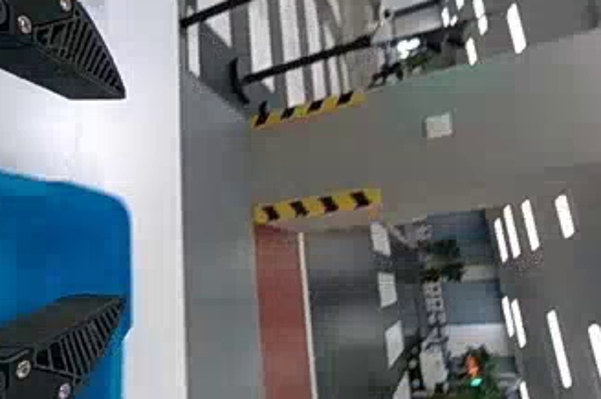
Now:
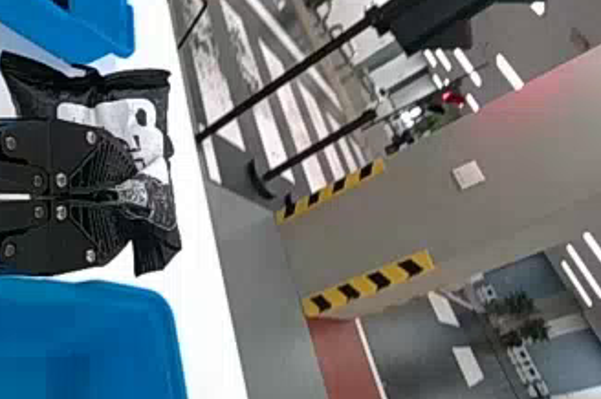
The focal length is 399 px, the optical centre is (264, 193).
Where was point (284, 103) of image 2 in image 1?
[283, 4]
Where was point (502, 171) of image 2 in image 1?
[470, 130]
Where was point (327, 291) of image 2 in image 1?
[278, 204]
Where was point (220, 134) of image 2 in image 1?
[209, 24]
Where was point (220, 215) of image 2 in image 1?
[192, 110]
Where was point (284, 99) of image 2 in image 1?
[284, 0]
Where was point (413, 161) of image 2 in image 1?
[391, 101]
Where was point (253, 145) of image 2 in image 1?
[241, 44]
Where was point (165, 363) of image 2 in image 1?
[119, 260]
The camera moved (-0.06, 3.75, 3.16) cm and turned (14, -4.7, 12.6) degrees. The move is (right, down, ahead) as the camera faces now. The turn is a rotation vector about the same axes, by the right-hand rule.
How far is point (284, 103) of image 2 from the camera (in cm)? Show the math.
Same point in image 1: (283, 4)
Lens distortion: small
Corrected for the turn = (283, 4) rotated by (-14, 4.7, -12.6) degrees = (285, 109)
Disparity in y = 109 - 103 = 6 px, too small to triangulate
Depth ~ 438.2 cm
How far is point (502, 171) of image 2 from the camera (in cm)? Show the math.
Same point in image 1: (470, 130)
Lens distortion: small
Corrected for the turn = (470, 130) rotated by (-14, 4.7, -12.6) degrees = (499, 179)
Disparity in y = 179 - 171 = 8 px, too small to triangulate
Depth ~ 202.4 cm
